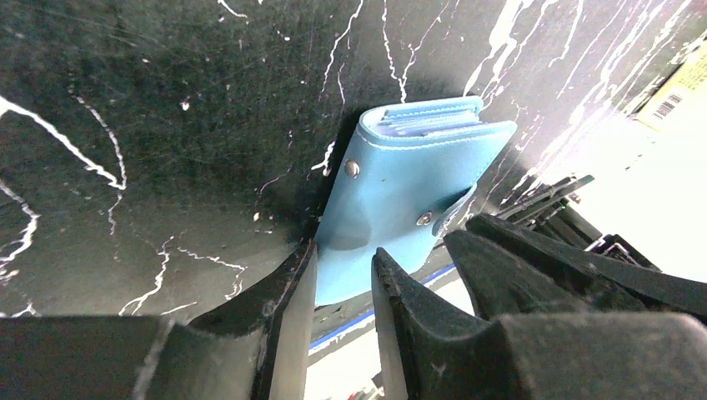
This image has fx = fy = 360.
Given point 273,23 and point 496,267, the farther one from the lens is point 496,267.
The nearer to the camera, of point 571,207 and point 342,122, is point 342,122.
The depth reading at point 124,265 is 4.2 inches.
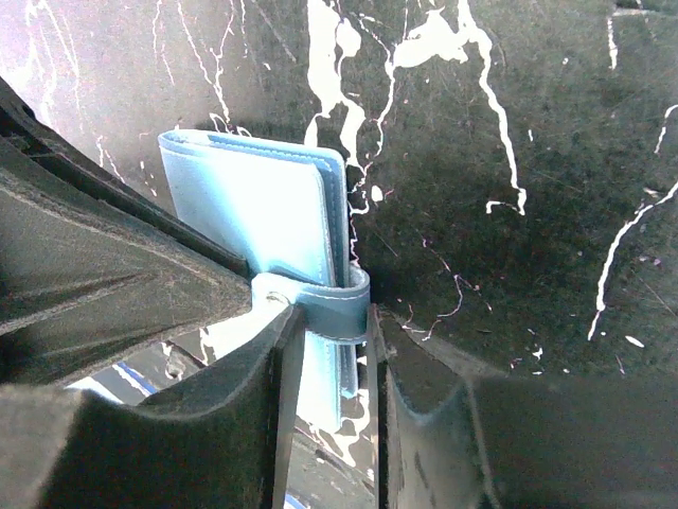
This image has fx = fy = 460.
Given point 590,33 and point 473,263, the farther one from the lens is point 473,263.
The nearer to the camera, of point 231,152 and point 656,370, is point 656,370.
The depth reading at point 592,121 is 3.8 inches.
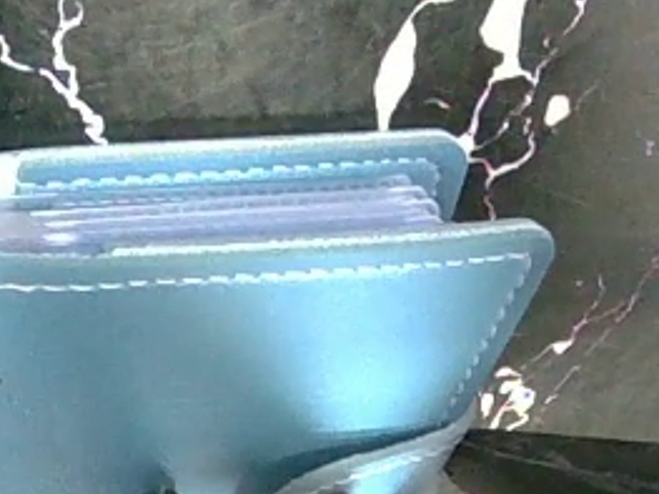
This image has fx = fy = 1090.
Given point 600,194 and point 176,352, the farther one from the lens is point 600,194.
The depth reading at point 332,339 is 5.2 inches.
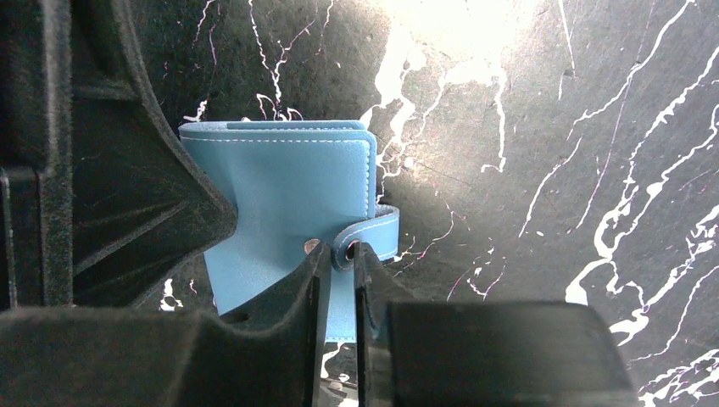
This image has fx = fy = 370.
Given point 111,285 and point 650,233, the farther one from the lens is point 650,233.
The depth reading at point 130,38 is 2.9 inches.
